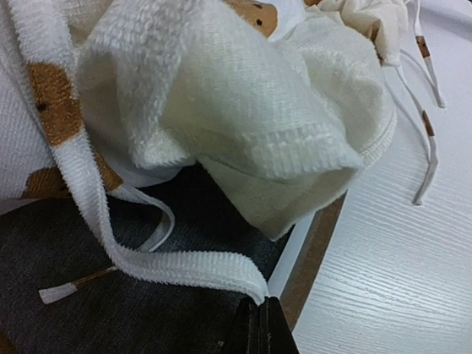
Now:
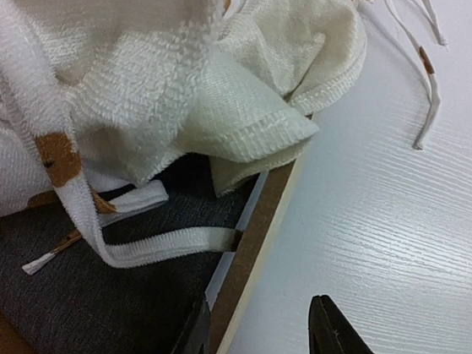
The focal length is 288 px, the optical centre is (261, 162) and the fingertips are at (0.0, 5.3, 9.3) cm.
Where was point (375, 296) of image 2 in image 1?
[378, 335]
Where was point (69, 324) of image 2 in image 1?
out of view
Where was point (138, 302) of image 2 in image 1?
[172, 343]
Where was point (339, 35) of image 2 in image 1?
[372, 104]
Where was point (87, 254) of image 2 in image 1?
[116, 294]
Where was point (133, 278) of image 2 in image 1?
[168, 321]
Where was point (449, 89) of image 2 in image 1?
[446, 148]
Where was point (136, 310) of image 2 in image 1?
[170, 351]
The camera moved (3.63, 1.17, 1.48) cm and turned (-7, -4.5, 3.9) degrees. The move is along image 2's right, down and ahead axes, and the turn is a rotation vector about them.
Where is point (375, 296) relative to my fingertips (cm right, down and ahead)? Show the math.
Match in image 1: (378, 335)
Lens distortion: too large to triangulate
Estimated depth ~ 18.9 cm
Right of the camera ~ 8.5 cm
Down from the camera ~ 10.0 cm
Offset = (right, down, depth) - fingertips = (8.5, 10.0, 18.9) - (0.0, 5.3, 9.3) = (8.5, 4.7, 9.6) cm
Between the fingers? no
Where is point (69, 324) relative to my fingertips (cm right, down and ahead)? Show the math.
Match in image 1: out of view, so can't triangulate
Estimated depth ~ 13.5 cm
Right of the camera ~ -12.3 cm
Down from the camera ~ 10.3 cm
Offset = (right, down, depth) - fingertips = (-12.3, 10.3, 13.5) - (0.0, 5.3, 9.3) = (-12.3, 5.0, 4.2) cm
Between the fingers? no
